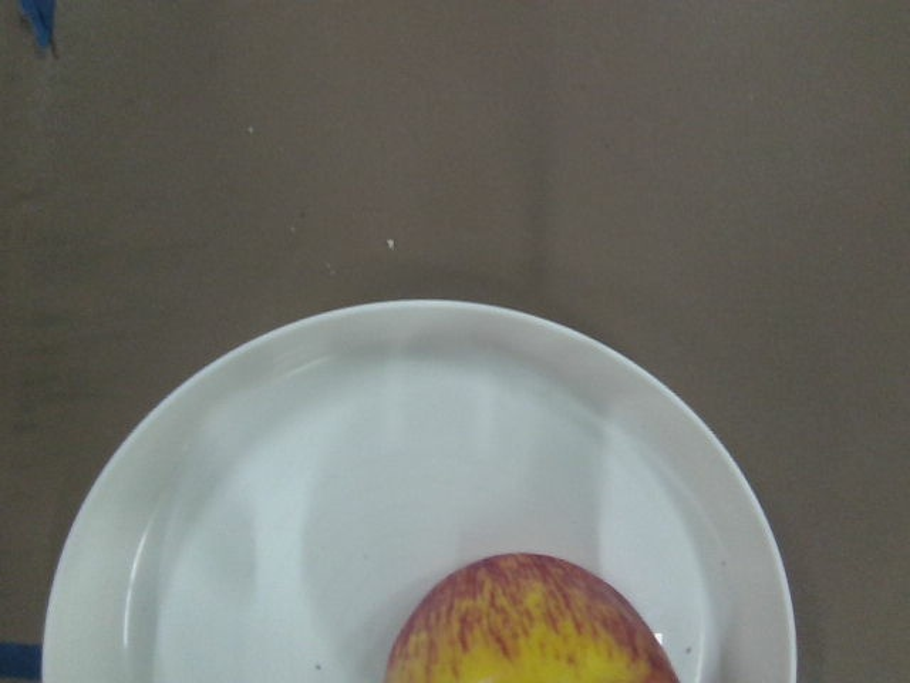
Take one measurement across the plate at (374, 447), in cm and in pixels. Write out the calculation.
Actual size ≈ 15.9 cm
Opposite edges: (91, 491), (751, 491)
Size in the image = 751 - 91 = 660 px
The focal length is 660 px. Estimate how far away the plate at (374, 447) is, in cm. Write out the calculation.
Depth = focal length * actual size / size in the image = 660 * 15.9 / 660 = 15.9 cm
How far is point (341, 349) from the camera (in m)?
0.17
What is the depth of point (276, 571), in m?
0.18
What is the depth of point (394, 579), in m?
0.18
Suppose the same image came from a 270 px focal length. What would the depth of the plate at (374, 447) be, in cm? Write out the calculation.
Depth = focal length * actual size / size in the image = 270 * 15.9 / 660 = 6.5 cm
